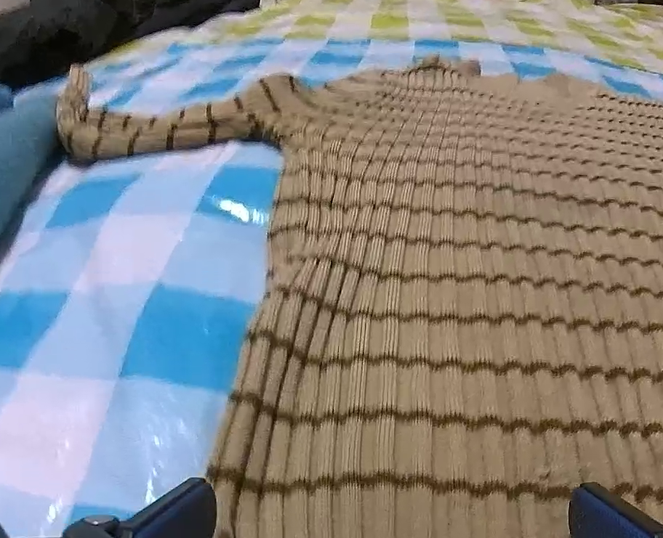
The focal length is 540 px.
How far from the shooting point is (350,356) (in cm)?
21.0

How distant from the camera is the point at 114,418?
0.629 feet

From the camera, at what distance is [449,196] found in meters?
0.294

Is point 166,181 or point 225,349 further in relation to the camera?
point 166,181

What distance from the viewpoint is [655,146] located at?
14.43 inches

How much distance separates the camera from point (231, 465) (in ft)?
0.555

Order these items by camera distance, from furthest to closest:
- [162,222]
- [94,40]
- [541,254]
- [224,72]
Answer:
[94,40], [224,72], [162,222], [541,254]

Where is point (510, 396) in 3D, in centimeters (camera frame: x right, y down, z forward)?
(6.5, 4.6, 18.7)

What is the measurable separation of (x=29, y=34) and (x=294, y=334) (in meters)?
0.797

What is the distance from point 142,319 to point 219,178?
118 millimetres

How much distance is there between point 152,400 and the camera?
0.198m

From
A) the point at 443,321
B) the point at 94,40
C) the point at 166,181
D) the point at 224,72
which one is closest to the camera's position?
the point at 443,321

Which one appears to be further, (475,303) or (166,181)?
(166,181)

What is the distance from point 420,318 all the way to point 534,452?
7.8 cm

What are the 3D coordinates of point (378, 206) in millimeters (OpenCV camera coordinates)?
(25, -34, 293)

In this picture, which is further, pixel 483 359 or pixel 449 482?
pixel 483 359

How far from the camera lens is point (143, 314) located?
23.8 centimetres

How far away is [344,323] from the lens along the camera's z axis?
0.226 m

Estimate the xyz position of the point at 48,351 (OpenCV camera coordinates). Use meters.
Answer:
(-0.132, 0.033, 0.225)

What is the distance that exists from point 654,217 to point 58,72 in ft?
2.777

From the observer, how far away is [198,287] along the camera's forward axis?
0.252 m

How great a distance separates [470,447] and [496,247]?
115 mm
